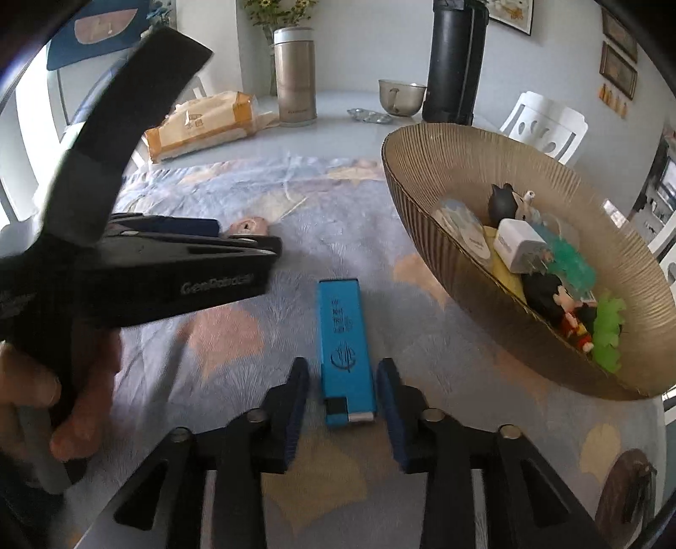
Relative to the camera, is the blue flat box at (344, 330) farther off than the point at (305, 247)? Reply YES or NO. NO
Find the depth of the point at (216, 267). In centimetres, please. 8.5 centimetres
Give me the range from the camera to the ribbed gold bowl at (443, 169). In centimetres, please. 18.9 centimetres
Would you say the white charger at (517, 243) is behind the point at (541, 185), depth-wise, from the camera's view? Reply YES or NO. NO
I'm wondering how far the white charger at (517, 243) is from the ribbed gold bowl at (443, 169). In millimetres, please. 97 millimetres
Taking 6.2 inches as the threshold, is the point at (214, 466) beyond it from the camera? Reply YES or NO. NO
